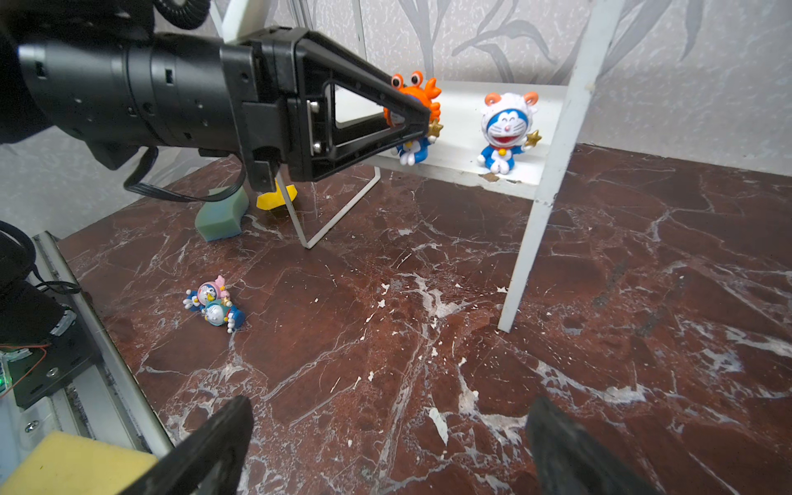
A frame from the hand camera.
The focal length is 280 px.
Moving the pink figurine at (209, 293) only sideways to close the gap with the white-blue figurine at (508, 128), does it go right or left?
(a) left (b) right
b
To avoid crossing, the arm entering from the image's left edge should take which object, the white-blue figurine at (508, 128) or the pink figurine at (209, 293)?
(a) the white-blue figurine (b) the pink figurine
b
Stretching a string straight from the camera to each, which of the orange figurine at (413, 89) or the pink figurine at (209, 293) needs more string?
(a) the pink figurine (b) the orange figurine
a
